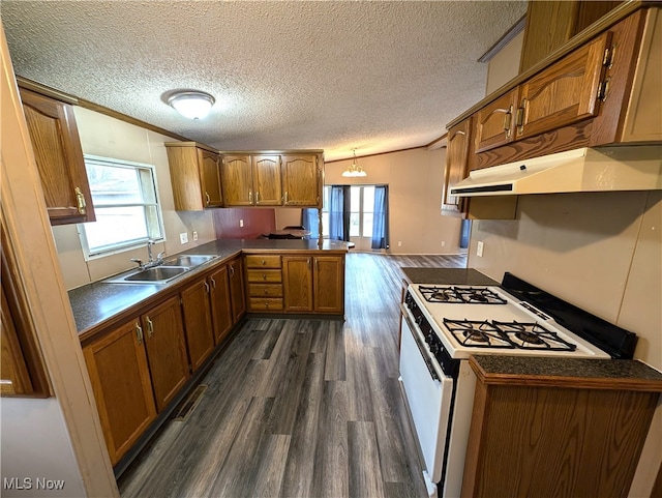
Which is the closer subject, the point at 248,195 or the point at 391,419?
the point at 391,419

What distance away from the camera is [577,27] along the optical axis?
1.04 m

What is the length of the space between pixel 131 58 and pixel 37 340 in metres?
1.46

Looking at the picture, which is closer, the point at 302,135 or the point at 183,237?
the point at 183,237

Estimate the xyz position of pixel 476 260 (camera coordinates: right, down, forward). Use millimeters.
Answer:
(1316, 103, 2207)

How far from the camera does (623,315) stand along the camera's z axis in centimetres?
98

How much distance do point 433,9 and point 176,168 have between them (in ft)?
8.64

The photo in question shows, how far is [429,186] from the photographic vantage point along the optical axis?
250 inches

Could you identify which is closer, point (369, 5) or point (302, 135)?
point (369, 5)

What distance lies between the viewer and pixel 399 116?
10.3 feet

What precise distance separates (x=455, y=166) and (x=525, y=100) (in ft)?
2.38

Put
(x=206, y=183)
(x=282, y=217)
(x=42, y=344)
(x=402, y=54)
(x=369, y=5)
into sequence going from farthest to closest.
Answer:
1. (x=282, y=217)
2. (x=206, y=183)
3. (x=402, y=54)
4. (x=369, y=5)
5. (x=42, y=344)

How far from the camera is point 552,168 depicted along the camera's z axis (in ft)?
2.96

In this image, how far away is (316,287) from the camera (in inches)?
118

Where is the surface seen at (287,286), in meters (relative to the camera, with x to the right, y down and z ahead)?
(-0.55, 0.46, 3.04)

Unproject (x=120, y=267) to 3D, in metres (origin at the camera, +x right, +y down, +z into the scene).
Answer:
(-1.76, 0.16, 2.04)

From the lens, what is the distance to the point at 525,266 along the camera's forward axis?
1563 millimetres

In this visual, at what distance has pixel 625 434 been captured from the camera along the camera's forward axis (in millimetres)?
904

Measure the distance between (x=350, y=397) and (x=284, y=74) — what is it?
8.02 feet

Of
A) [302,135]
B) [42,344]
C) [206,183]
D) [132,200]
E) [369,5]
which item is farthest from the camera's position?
[302,135]

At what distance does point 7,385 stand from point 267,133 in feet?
9.61

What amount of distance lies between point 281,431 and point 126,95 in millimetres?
2576

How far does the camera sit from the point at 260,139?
3.36 metres
